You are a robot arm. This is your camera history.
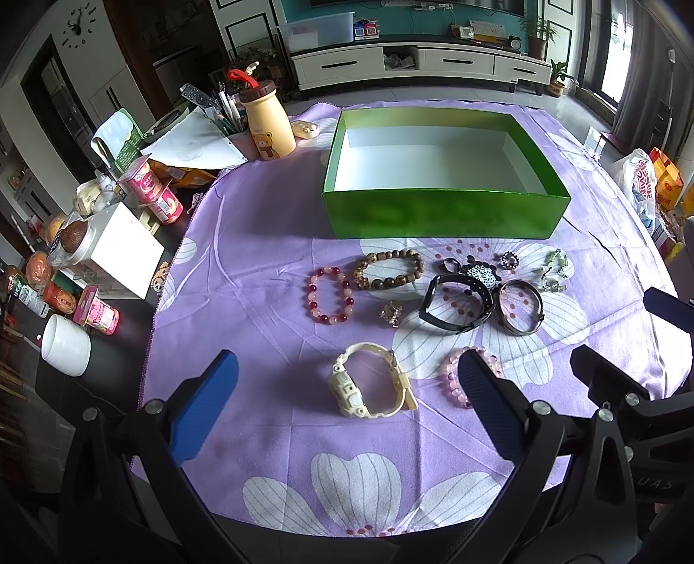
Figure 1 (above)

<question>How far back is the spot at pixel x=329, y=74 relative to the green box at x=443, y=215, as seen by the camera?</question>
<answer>1181mm.</answer>
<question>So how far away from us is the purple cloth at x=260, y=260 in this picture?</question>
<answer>It's 315mm away.</answer>
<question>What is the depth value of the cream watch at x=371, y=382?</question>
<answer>Depth: 225mm.</answer>
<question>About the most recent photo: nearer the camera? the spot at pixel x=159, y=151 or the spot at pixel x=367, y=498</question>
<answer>Going with the spot at pixel x=367, y=498.</answer>
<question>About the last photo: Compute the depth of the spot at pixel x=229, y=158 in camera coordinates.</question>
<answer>Estimated at 389mm.</answer>
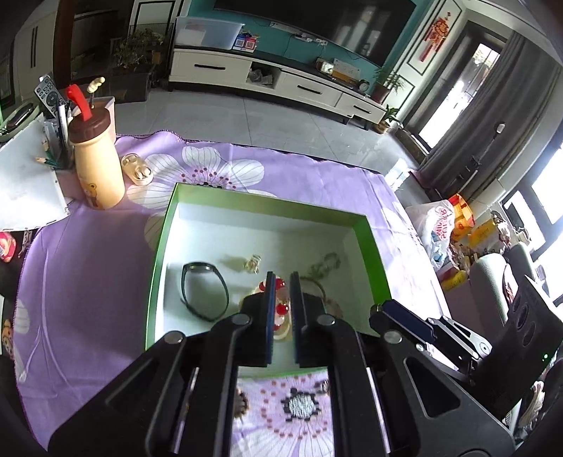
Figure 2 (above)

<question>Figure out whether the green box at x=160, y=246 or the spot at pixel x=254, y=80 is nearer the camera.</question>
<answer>Looks like the green box at x=160, y=246.</answer>
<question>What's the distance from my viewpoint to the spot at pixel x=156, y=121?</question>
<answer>About 1058mm from the camera.</answer>
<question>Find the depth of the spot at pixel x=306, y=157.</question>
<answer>Around 495mm.</answer>
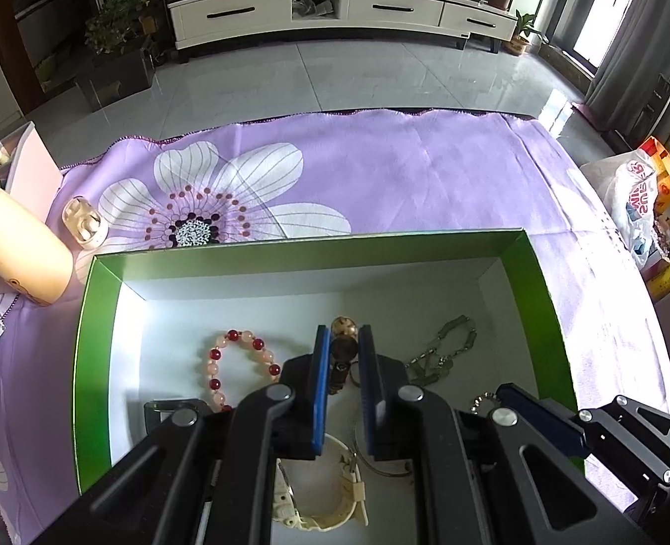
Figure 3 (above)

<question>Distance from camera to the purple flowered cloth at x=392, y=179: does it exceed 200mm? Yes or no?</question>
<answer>Yes</answer>
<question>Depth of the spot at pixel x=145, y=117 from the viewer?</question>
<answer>999mm, roughly.</answer>
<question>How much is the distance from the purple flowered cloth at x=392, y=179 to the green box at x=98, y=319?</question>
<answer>They're about 269mm apart.</answer>
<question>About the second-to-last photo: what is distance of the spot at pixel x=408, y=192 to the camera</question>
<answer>1659mm, roughly.</answer>
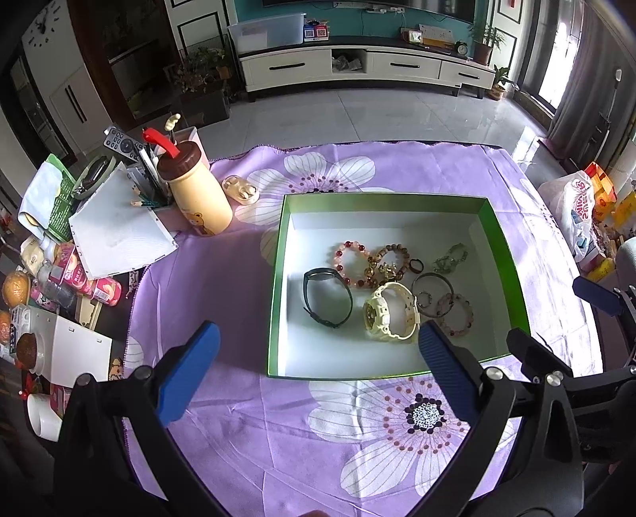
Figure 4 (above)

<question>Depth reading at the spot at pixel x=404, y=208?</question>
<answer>Close to 304mm.</answer>
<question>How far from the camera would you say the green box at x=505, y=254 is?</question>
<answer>237mm.</answer>
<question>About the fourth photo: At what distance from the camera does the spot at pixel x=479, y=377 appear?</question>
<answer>Looks like 63mm.</answer>
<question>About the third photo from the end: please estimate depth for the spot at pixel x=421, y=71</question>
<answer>Looks like 1644mm.</answer>
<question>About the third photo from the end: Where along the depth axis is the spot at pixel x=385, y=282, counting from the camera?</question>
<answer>The spot at pixel x=385, y=282 sits about 262mm away.</answer>
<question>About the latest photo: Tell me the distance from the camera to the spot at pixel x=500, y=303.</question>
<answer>I'd estimate 243mm.</answer>
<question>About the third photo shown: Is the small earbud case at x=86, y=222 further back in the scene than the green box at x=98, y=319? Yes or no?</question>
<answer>Yes</answer>
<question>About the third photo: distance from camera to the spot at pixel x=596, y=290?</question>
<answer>Looks like 236mm.</answer>
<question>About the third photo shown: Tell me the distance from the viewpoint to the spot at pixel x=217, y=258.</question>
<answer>Estimated at 163mm.</answer>
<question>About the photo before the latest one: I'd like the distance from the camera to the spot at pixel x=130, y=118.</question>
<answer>It's roughly 997mm from the lens.</answer>
